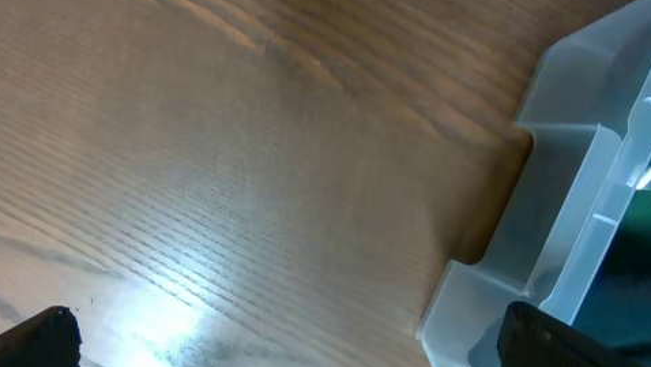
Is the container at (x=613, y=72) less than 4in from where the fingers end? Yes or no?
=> No
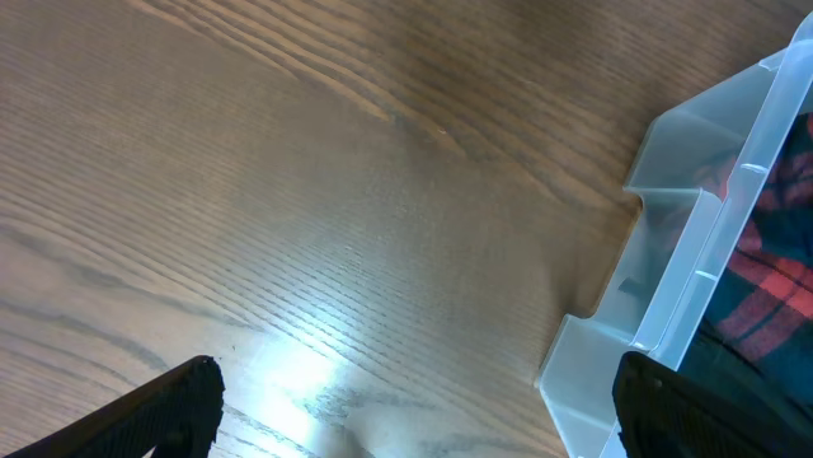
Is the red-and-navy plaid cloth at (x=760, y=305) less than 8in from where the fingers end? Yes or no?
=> No
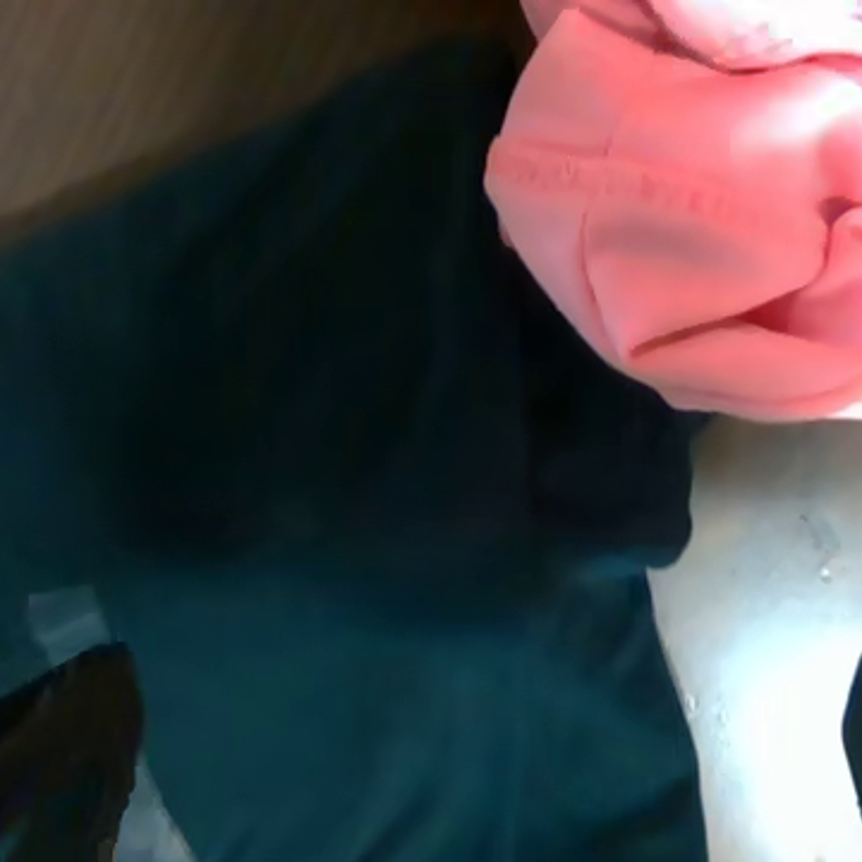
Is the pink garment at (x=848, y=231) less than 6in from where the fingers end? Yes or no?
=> Yes
